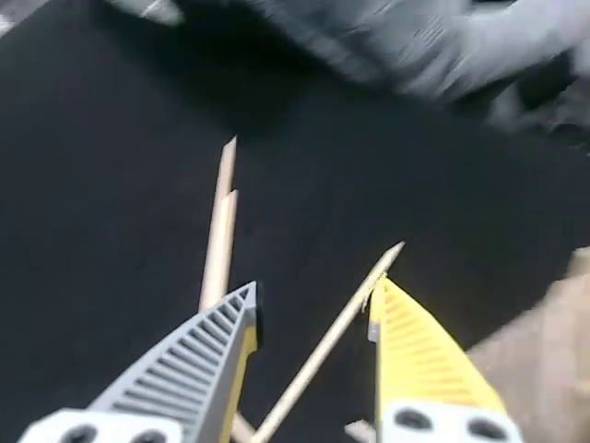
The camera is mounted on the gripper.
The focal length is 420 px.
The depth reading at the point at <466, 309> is 0.313 m.
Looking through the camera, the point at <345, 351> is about 0.294 m away.
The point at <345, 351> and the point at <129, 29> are 0.390 m apart.
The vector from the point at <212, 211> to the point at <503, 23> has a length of 0.326 m.
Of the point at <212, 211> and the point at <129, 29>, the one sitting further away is the point at <129, 29>.
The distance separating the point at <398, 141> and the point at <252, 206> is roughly 0.152 m.
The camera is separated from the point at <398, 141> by 0.390 m.
